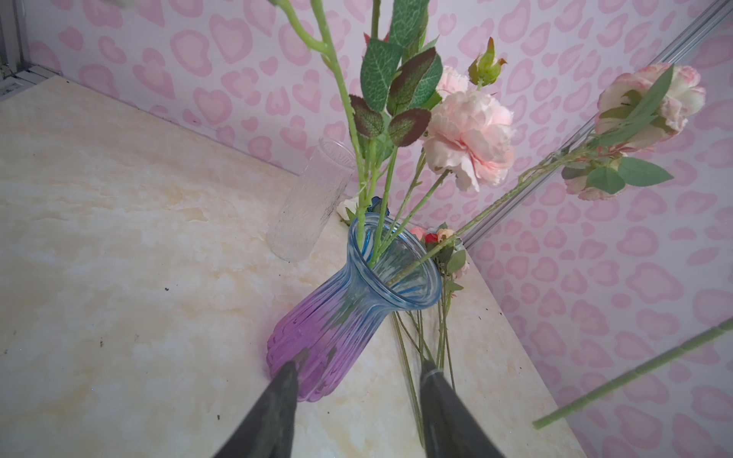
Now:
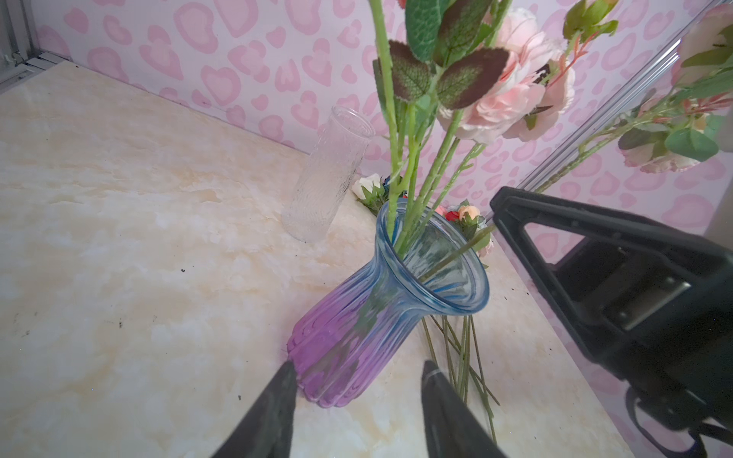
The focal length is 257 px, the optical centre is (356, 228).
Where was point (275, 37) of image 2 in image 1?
[267, 66]
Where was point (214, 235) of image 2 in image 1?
[199, 254]
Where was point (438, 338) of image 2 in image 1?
[414, 357]
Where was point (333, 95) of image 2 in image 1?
[321, 121]
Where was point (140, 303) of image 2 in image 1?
[122, 322]
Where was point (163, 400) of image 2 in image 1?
[141, 420]
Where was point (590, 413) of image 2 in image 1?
[555, 430]
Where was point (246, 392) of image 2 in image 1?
[225, 411]
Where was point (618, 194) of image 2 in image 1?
[579, 223]
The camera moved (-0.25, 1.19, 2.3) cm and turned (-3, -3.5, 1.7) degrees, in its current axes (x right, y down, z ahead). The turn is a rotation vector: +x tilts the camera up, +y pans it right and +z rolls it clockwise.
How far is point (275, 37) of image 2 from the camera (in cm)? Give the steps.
In image 1: (267, 66)
Lens distortion: small, but non-square pixels can throw off triangulation
Estimated depth ≈ 49.1 cm
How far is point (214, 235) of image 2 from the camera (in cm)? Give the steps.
In image 1: (199, 254)
Lens distortion: small
With the camera's turn undone = (199, 254) rotated by (3, 3.5, -1.7) degrees = (221, 244)
Parallax in y = 244 - 235 = 9 px, too small to triangulate
Estimated depth ≈ 36.4 cm
